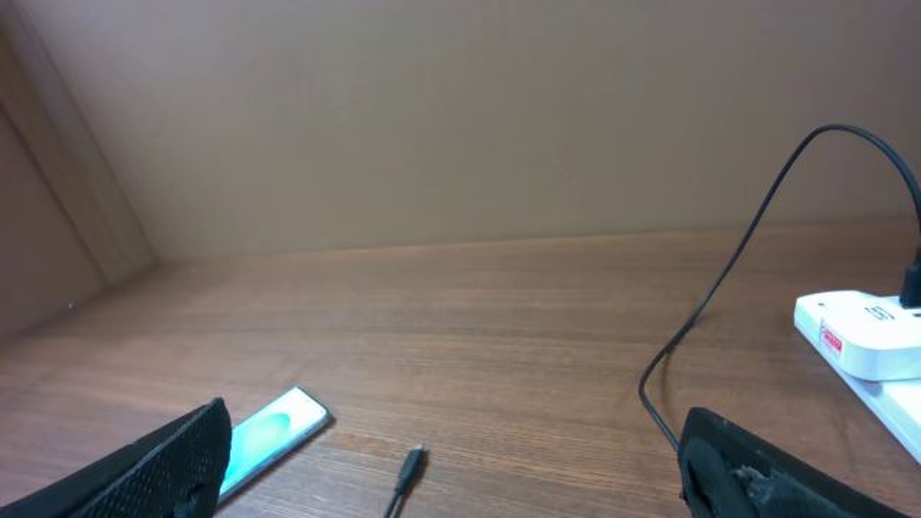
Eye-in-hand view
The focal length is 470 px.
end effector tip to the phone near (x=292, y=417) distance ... 35.7 cm
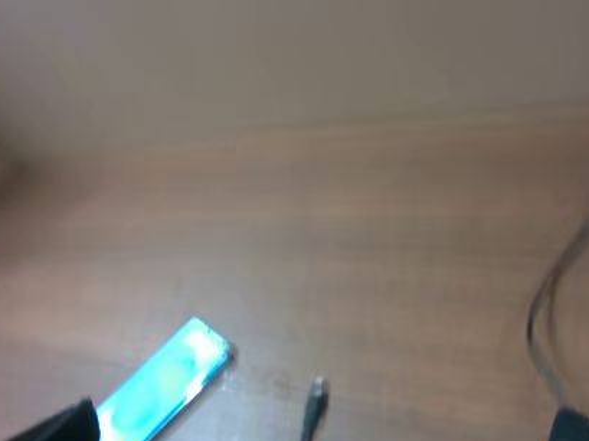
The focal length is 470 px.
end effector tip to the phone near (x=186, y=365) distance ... 36.9 cm
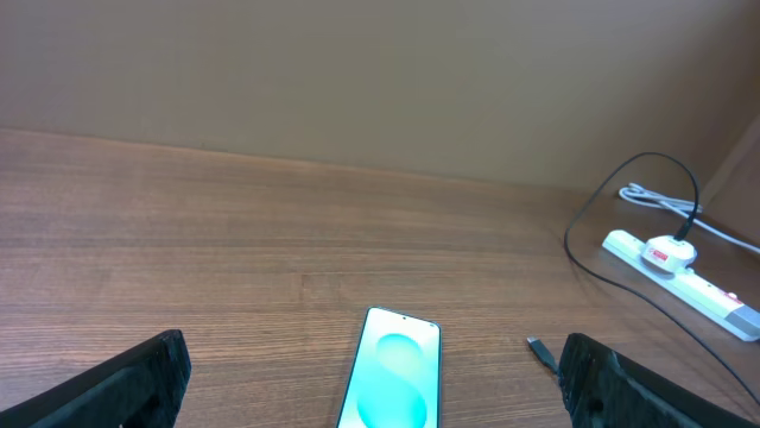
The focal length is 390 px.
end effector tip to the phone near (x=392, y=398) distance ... 20.6 cm
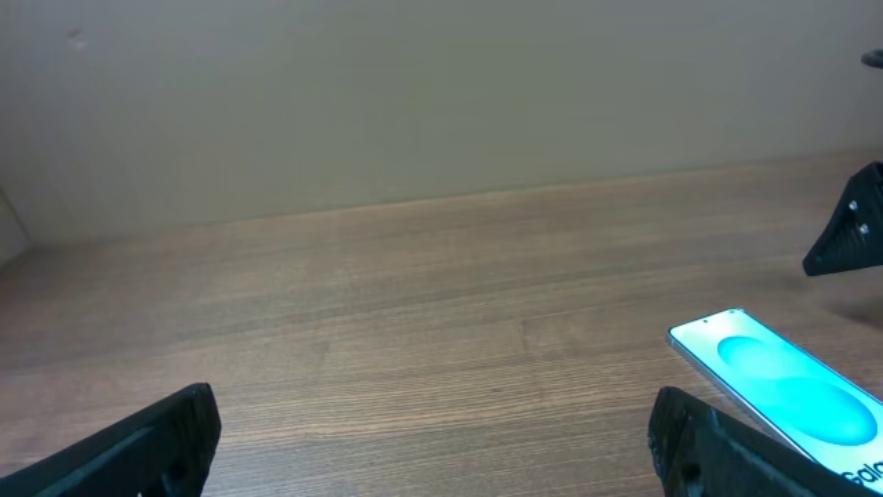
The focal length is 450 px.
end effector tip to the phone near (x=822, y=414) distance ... 29.8 cm
